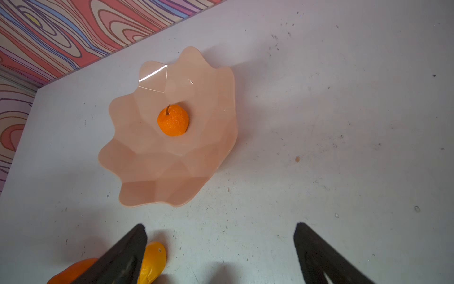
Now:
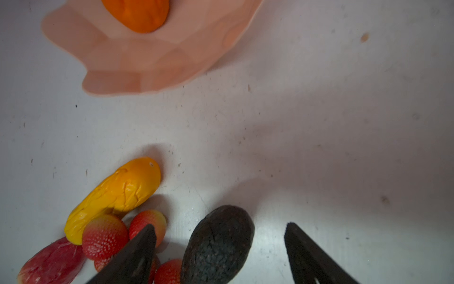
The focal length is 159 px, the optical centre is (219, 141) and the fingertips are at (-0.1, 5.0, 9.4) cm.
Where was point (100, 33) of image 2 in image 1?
[132, 152]
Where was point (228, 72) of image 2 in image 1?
[214, 177]
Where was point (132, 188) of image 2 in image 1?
[145, 271]
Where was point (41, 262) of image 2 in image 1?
out of view
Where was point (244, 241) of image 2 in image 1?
out of view
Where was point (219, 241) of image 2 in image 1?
out of view
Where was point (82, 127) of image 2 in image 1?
[110, 213]
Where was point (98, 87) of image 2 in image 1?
[128, 199]
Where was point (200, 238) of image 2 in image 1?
out of view
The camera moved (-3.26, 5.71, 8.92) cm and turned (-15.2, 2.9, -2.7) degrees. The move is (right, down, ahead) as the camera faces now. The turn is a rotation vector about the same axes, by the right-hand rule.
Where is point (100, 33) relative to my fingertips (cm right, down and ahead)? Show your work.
Same point in image 1: (132, 152)
Lens distortion: small, but non-square pixels can throw off triangulation
Depth by eye ~ 19.6 cm
Right of the camera ~ -14.5 cm
Down from the camera ~ -12.4 cm
Offset = (right, down, depth) - fingertips = (-14.5, -12.4, 19.6) - (-0.1, 5.0, 9.4) = (-14.4, -17.4, 10.2) cm
Between the fingers? no
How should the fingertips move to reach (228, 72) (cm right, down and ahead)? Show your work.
Same point in image 1: (214, 177)
Lens distortion: small, but non-square pixels can throw off triangulation
Depth by eye ~ 18.1 cm
Right of the camera ~ 1.1 cm
Down from the camera ~ -7.3 cm
Offset = (right, down, depth) - fingertips = (1.1, -7.3, 18.1) - (-0.1, 5.0, 9.4) = (1.2, -12.3, 8.7) cm
Between the fingers? no
